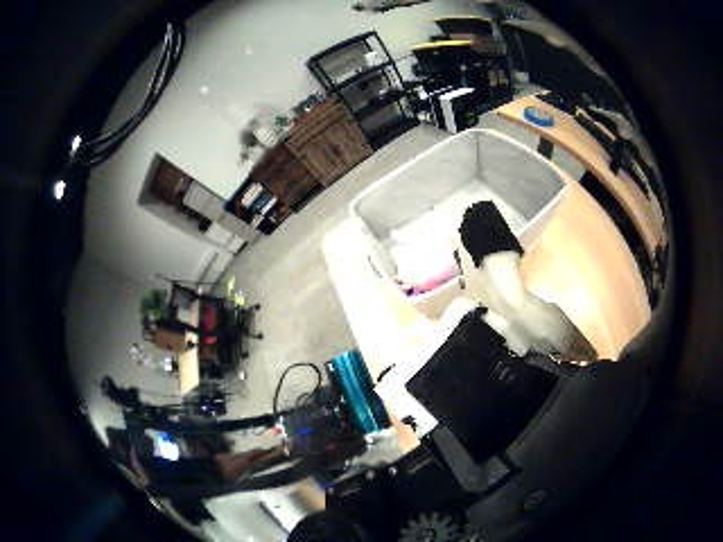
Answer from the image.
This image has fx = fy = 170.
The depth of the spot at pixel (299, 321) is 4.9 feet.
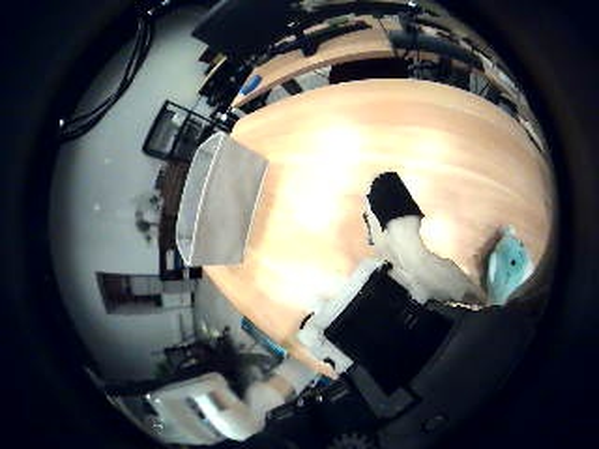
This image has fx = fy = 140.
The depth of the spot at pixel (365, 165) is 0.8 feet.
